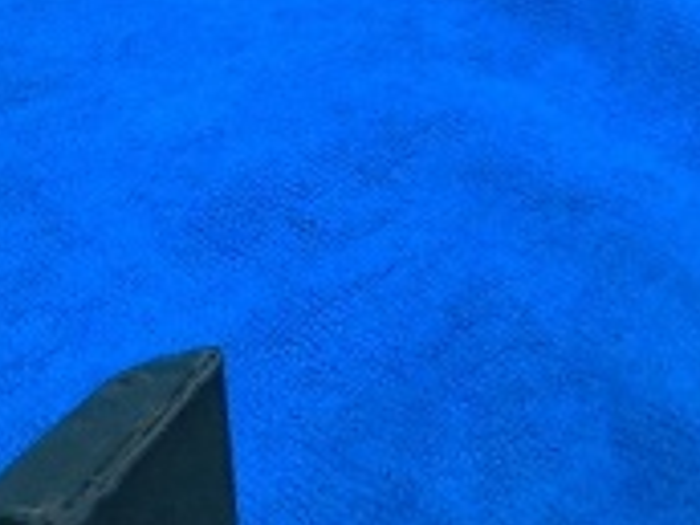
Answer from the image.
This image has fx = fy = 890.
**In this picture, how far from the camera is the spot at (421,168)?**
Approximately 19.0 centimeters

**In this picture, how far from the camera is the spot at (111,152)?**
Approximately 20.3 centimeters

**In this picture, how far from the camera is the spot at (417,225)?**
Approximately 18.0 centimeters

